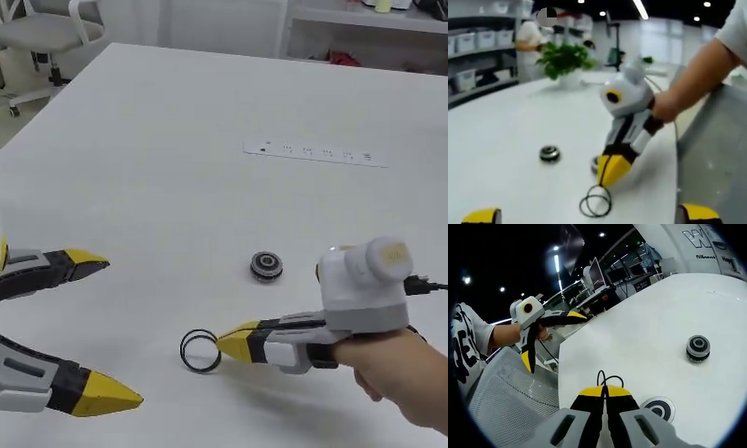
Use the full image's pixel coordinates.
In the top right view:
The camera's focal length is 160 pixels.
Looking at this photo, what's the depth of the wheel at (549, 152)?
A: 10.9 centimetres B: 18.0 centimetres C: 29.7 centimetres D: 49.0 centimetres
C: 29.7 centimetres
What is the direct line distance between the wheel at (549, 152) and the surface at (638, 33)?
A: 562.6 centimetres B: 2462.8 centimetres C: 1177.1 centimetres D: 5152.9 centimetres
A: 562.6 centimetres
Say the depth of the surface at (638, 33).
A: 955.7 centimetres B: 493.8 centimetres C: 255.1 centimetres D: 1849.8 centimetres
B: 493.8 centimetres
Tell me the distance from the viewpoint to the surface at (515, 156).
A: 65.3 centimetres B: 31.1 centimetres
B: 31.1 centimetres
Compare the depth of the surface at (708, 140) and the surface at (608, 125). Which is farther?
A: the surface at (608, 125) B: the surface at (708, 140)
A: the surface at (608, 125)
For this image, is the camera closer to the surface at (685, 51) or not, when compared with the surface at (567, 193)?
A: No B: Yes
A: No
